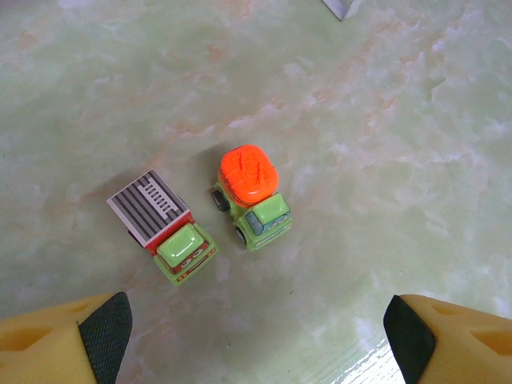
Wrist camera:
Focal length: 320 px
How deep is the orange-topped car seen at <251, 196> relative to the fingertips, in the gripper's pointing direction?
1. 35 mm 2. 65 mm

2

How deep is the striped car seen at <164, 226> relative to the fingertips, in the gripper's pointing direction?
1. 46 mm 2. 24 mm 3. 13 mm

1

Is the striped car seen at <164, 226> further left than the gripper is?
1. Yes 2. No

1

